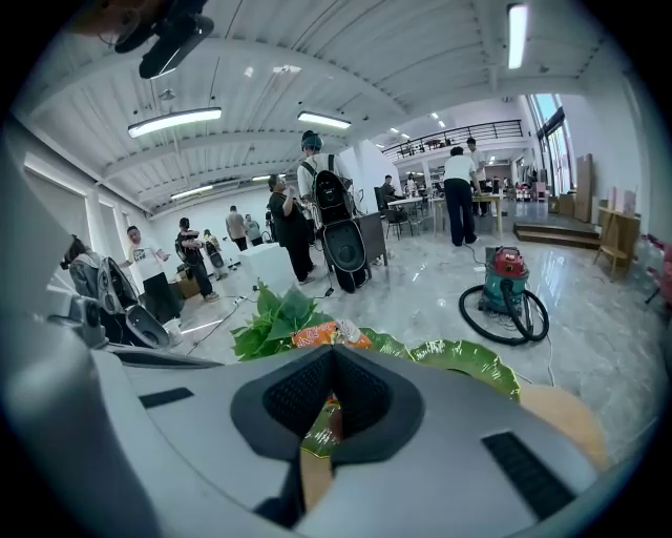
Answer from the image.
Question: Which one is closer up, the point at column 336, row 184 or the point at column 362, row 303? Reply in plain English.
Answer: The point at column 336, row 184, I think.

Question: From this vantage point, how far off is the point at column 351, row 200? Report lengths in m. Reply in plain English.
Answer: 1.32 metres.

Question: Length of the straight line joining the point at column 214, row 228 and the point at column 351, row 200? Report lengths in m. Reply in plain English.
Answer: Just about 4.89 metres.

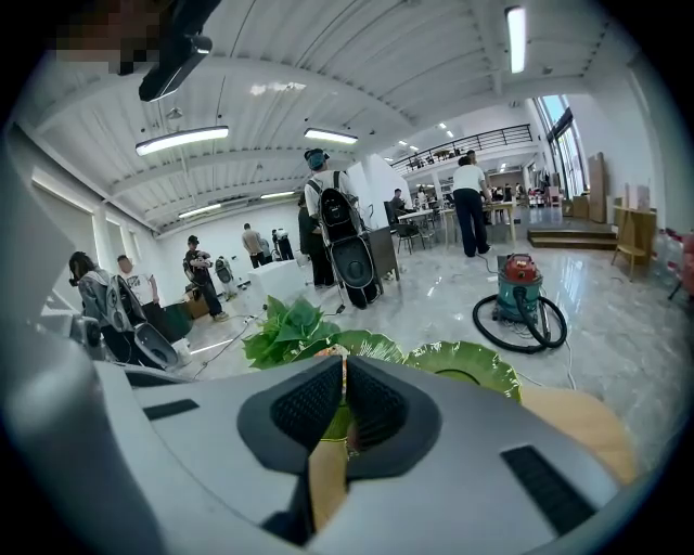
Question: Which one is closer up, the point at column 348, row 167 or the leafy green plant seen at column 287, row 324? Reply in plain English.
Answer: The leafy green plant seen at column 287, row 324, I think.

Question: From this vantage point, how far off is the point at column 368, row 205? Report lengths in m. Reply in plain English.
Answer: 4.62 metres.

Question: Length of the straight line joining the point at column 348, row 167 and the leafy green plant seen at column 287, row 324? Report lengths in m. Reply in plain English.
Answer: Just about 5.38 metres.

